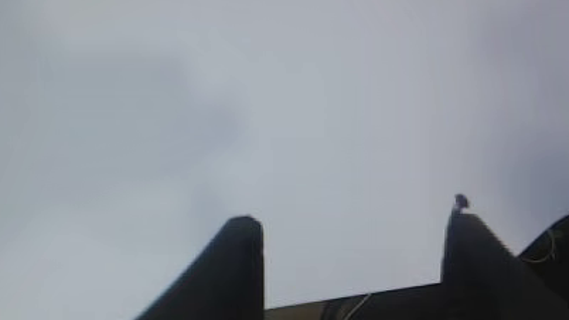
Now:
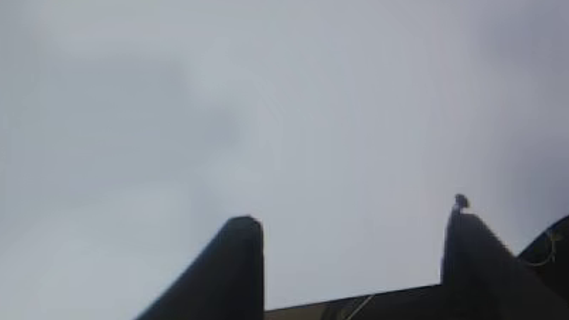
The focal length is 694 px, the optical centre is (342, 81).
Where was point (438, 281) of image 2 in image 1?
[438, 280]
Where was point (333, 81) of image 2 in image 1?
[332, 80]
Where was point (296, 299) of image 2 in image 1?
[295, 297]
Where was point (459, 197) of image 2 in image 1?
[459, 197]
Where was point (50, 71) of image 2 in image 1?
[49, 70]
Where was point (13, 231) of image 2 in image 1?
[12, 230]
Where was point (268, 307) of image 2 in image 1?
[268, 307]
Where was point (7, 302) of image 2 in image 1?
[7, 300]
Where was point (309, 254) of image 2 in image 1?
[308, 253]
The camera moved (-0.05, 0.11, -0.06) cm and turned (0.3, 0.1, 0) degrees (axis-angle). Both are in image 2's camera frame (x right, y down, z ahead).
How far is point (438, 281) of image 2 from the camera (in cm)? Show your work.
In image 1: (438, 280)
Lens distortion: small
Without the rotation = (438, 280) rotated by (-0.3, -0.1, 0) degrees = (437, 284)
Parallax in y = 284 − 281 = 3 px, too small to triangulate
Depth ≈ 33.4 cm
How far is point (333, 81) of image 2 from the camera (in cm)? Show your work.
In image 1: (332, 80)
Lens distortion: small
Without the rotation = (332, 80) rotated by (-0.3, -0.1, 0) degrees = (331, 84)
Parallax in y = 84 − 81 = 3 px, too small to triangulate
Depth ≈ 34.3 cm
